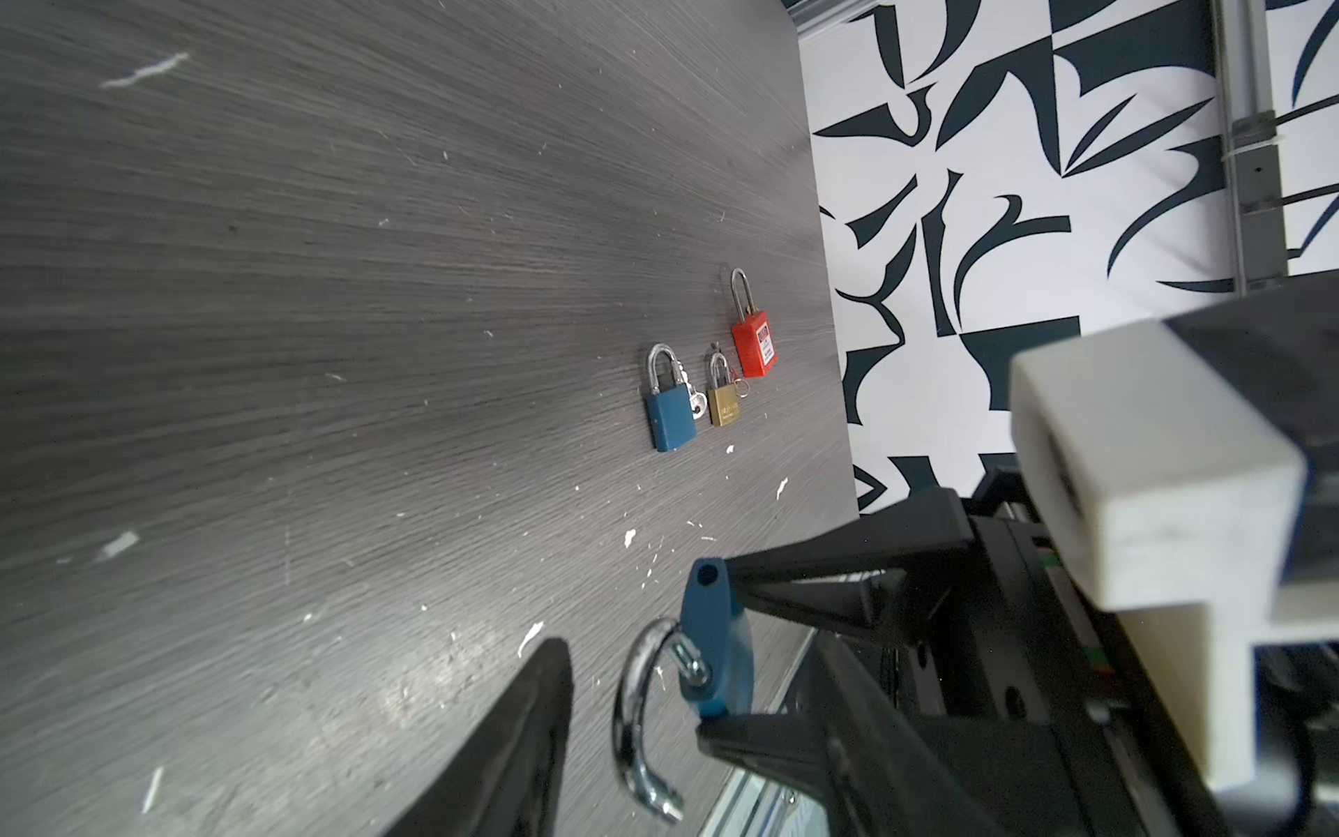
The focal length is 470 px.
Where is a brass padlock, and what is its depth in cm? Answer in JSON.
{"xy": [722, 396], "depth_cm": 36.7}
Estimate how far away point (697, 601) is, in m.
0.14
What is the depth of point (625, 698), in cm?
9.9
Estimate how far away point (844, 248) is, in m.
0.74
